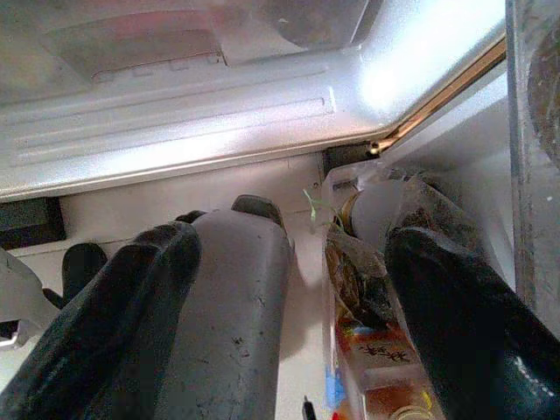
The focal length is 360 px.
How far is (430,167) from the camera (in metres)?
0.362

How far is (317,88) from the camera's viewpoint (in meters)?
0.475

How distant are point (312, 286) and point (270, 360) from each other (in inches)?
19.09

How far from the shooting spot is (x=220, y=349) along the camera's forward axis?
10.5 centimetres

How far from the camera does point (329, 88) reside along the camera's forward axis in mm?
474

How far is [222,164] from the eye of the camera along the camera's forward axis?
1.658ft

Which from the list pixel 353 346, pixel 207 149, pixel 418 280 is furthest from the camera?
pixel 207 149

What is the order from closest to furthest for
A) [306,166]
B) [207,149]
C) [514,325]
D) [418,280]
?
[514,325] → [418,280] → [207,149] → [306,166]

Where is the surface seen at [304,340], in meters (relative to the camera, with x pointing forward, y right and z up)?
(0.590, 0.043, -0.226)

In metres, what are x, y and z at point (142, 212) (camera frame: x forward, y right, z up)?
(0.591, -0.229, -0.012)

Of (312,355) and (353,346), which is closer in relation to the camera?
(353,346)

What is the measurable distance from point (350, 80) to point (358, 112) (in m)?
0.045

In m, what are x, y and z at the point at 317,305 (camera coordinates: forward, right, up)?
(0.588, 0.063, -0.167)

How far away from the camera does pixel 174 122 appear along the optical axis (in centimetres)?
47.3

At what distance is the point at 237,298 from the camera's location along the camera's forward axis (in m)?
0.126

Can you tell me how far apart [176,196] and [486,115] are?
47.8 cm

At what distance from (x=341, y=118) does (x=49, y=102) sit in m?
0.394

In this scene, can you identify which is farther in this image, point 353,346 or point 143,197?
point 143,197

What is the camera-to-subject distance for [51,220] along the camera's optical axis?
53.0 cm

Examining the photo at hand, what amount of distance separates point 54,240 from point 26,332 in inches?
8.39

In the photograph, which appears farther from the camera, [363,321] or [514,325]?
[363,321]

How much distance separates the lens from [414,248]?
0.087m

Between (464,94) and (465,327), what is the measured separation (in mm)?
208
